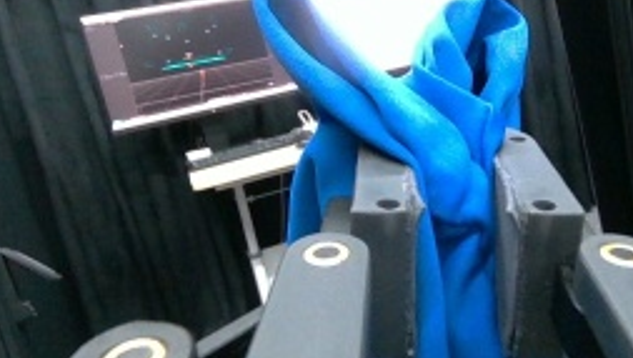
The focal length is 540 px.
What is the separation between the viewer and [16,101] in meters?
1.780

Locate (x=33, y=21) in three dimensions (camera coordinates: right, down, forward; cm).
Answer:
(-86.1, -48.9, 175.7)

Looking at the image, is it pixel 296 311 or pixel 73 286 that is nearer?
pixel 296 311

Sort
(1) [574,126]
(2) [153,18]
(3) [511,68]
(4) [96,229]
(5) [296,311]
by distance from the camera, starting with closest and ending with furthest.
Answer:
(5) [296,311], (3) [511,68], (2) [153,18], (4) [96,229], (1) [574,126]

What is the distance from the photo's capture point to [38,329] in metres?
1.509

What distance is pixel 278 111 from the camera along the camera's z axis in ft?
6.459

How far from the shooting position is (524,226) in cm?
7.4

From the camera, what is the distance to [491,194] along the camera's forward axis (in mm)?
92

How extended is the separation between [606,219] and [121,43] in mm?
1453

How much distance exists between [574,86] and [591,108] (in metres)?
0.083

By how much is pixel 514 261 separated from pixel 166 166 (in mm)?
1943

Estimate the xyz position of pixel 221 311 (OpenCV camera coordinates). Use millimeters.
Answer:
(-335, 478, 2072)

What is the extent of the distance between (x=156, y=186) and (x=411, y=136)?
6.365 ft

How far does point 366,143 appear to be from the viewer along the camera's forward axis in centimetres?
9.8

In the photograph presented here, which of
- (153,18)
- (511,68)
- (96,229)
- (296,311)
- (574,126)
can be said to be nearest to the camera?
(296,311)

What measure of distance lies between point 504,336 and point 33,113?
195.6 cm

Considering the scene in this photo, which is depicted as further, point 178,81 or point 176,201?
point 176,201

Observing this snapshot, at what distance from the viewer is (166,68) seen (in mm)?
1669

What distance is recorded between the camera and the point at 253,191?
1.825 meters

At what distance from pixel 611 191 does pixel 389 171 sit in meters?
1.514

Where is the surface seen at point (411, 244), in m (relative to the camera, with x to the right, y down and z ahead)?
(0.014, 0.009, 0.078)

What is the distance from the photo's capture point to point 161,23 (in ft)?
5.393

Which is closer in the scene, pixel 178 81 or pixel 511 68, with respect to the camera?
pixel 511 68
